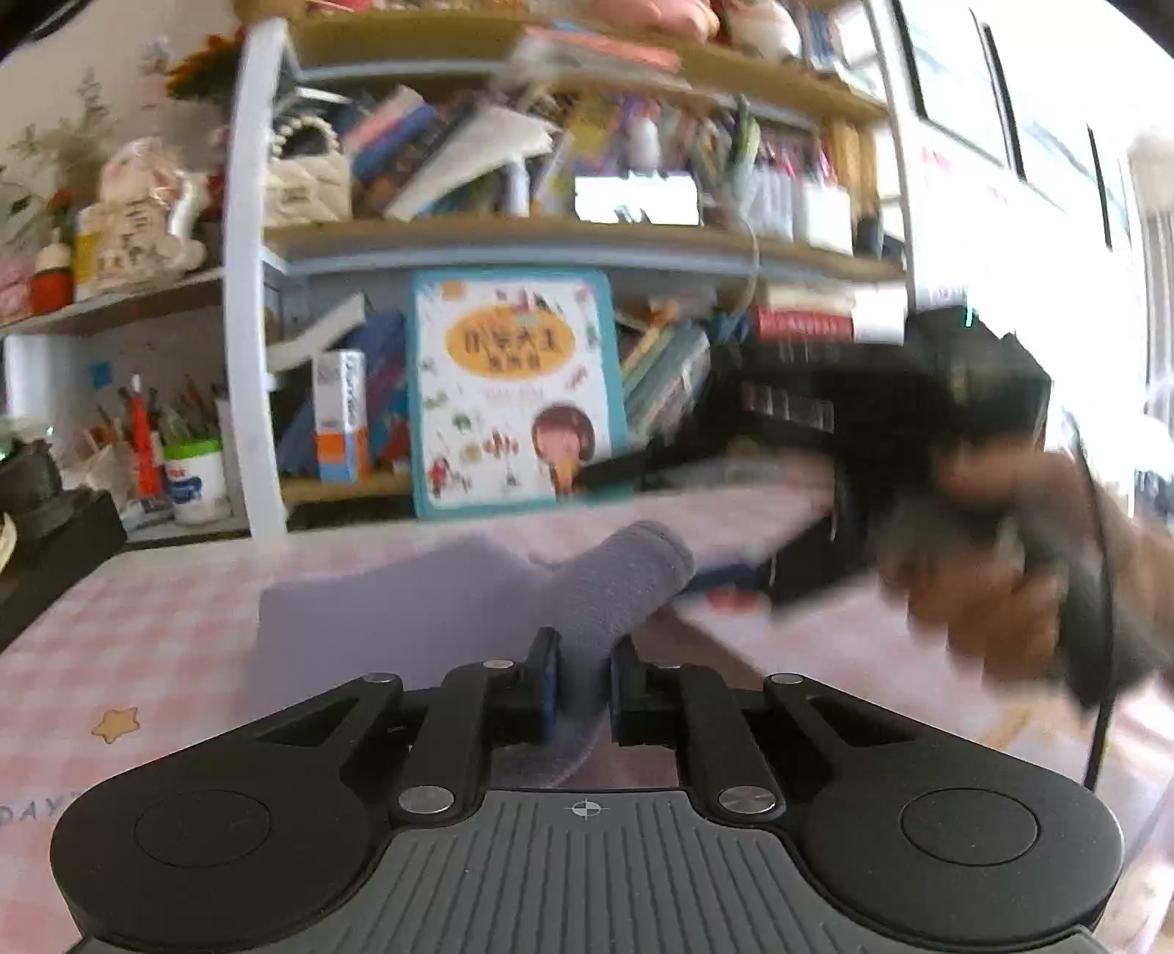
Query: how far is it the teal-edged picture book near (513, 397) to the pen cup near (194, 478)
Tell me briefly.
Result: Straight line: 40.1 centimetres.
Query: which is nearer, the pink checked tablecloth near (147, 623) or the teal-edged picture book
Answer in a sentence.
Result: Pretty sure it's the pink checked tablecloth.
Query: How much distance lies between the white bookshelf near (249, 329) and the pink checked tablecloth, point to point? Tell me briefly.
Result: approx 31.1 centimetres
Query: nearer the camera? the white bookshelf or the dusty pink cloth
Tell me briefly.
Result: The dusty pink cloth, it seems.
